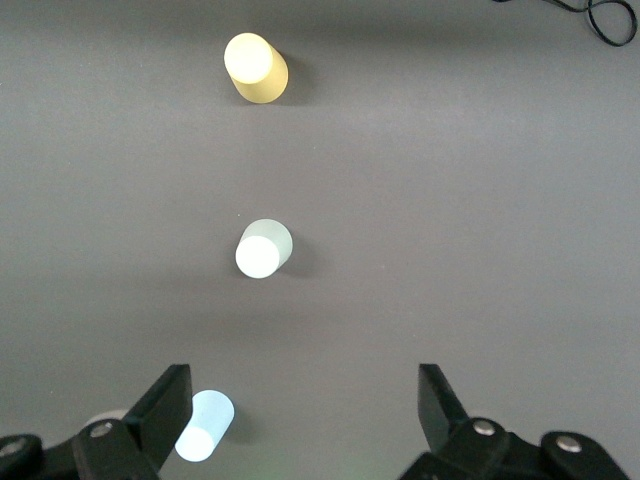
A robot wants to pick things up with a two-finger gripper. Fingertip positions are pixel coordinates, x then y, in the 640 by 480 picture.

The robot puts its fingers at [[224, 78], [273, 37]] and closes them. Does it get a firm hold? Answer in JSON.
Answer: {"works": true}

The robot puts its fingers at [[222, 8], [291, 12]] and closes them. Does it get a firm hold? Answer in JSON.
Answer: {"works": false, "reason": "misses"}

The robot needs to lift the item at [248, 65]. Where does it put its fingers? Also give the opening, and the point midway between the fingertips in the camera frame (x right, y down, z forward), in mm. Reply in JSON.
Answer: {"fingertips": [[230, 90], [281, 47]], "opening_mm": 83, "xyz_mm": [-83, -214, 479]}

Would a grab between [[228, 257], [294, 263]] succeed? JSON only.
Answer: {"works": true}

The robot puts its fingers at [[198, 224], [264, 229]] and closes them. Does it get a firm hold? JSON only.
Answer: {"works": false, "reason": "finger_hits_object"}

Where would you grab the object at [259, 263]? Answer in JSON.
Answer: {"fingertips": [[240, 231], [287, 266]]}

